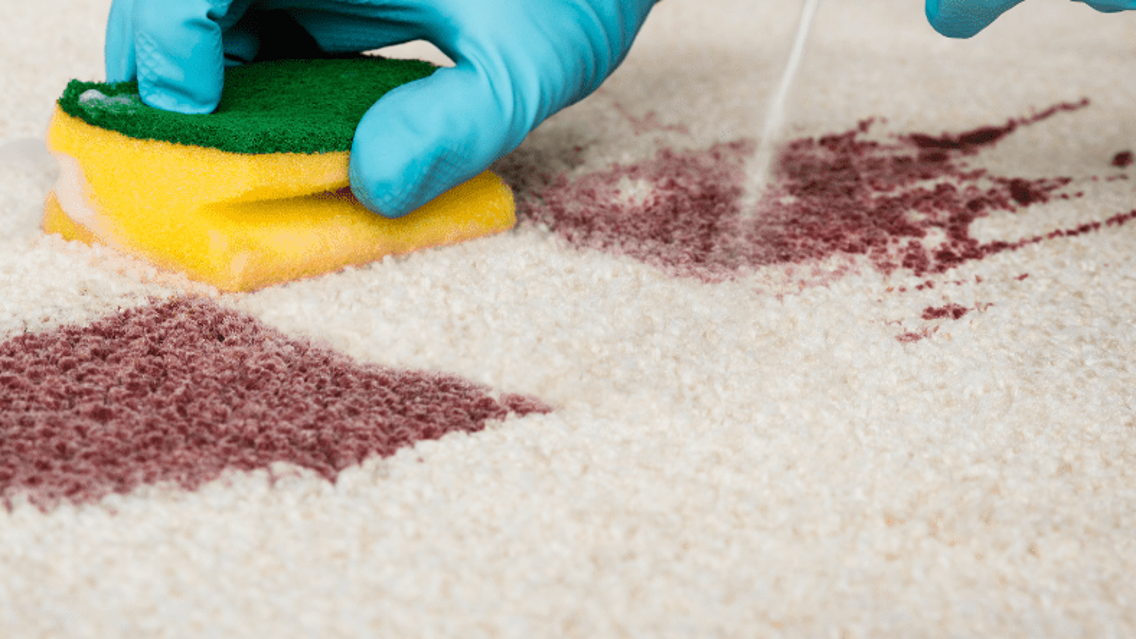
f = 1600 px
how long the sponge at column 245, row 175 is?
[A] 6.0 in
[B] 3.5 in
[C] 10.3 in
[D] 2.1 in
B
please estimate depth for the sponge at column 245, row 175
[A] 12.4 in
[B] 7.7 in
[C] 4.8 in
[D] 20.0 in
A
